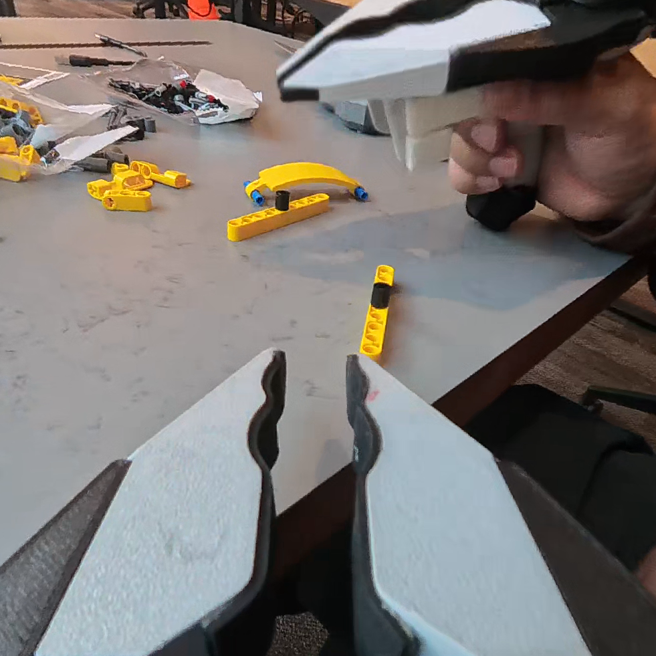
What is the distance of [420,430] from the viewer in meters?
0.101

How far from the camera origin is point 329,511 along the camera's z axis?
15.3 centimetres

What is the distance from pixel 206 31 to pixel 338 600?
0.818 meters

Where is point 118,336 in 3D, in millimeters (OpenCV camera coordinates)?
(-76, 6, 195)

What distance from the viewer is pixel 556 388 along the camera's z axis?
4.379 ft

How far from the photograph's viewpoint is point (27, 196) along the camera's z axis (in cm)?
28.6

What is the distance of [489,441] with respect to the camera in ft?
0.973

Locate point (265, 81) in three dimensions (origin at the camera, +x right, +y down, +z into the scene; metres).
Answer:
(-0.064, -0.237, 0.586)

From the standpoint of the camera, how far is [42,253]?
239 mm

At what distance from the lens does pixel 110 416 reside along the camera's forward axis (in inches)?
6.31

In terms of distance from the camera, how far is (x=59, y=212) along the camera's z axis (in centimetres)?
27.5

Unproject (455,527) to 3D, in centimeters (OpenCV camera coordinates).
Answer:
(1.9, 3.1, 7.8)

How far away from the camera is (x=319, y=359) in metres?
0.199
